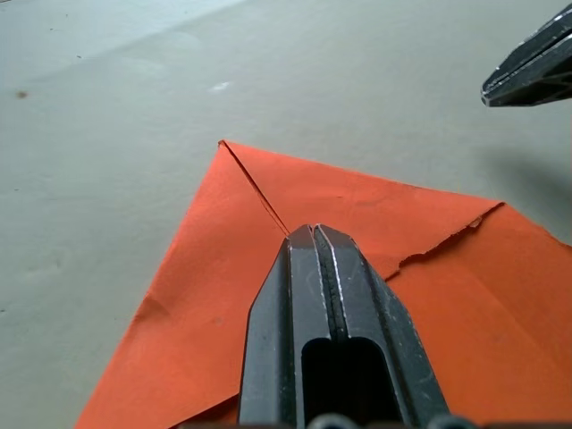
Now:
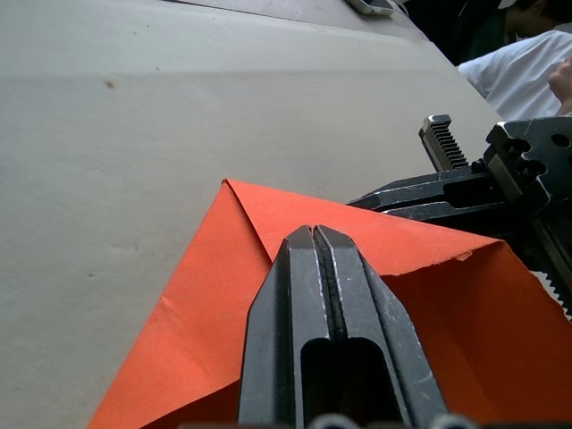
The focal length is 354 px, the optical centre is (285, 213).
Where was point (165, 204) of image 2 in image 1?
[93, 205]
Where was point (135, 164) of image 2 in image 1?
[55, 171]
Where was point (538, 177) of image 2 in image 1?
out of view
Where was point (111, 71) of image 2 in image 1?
[23, 80]
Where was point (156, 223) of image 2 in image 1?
[82, 231]
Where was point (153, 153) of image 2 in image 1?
[77, 151]
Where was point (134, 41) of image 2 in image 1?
[50, 37]
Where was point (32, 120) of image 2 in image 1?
out of view
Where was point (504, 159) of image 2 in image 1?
moved
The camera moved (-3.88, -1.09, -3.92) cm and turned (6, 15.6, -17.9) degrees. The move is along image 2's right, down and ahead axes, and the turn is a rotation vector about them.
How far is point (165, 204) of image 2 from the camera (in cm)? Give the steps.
Match in image 1: (93, 205)
Lens distortion: small
Corrected for the turn = (93, 205) rotated by (-6, -15.6, 17.9) degrees = (-45, 156)
Disparity in x = -45 - 165 = -210 px
Pixels from centre = -45 - 285 = -330 px
Depth = (focal length × move right - pixels from centre × move ahead) / disparity = (354 × (-3.88) - (-330) × (-3.92)) / (-210) = (-1373.52 - 1293.6) / (-210) = -2667.12 / (-210) = 12.7 cm
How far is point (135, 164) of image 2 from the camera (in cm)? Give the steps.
Match in image 1: (55, 171)
Lens distortion: small
Corrected for the turn = (55, 171) rotated by (-6, -15.6, 17.9) degrees = (-81, 101)
Disparity in x = -81 - 135 = -216 px
Pixels from centre = -81 - 285 = -366 px
Depth = (focal length × move right - pixels from centre × move ahead) / disparity = (354 × (-3.88) - (-366) × (-3.92)) / (-216) = (-1373.52 - 1434.72) / (-216) = -2808.24 / (-216) = 13.0 cm
